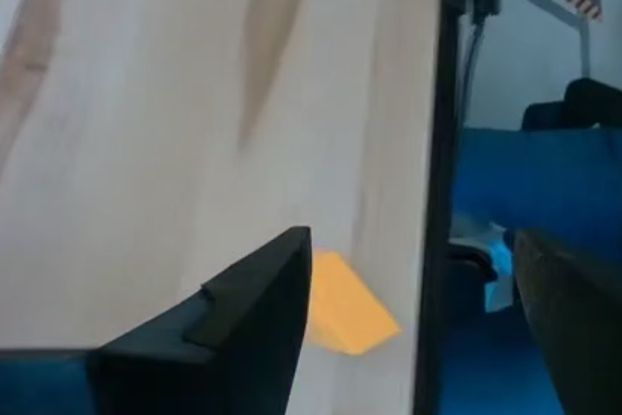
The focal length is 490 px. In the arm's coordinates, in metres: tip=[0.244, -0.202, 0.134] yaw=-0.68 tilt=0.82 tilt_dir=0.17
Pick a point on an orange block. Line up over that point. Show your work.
Orange block: at (342, 307)
Going straight down, the gripper lands at: (211, 268)
Error right in the picture ≈ 0.060 m
Error up in the picture ≈ -0.020 m
Picture right, in the arm's axes = (cos(yaw), sin(yaw)) = (cos(-0.68), sin(-0.68)) = (0.778, -0.629)
Picture up, in the arm's axes = (-sin(yaw), cos(yaw)) = (0.629, 0.778)
Move = error right · picture right + error up · picture up = 0.060 · (0.778, -0.629) + (-0.020) · (0.629, 0.778) = (0.034, -0.053) m
Goal = tip + move = (0.244, -0.202) + (0.034, -0.053) = (0.278, -0.255) m
Distance to move = √(0.034² + (-0.053)²) = 0.063 m
Lined up to begin with (within 0.02 m)? 0.063 ≥ 0.02, so no
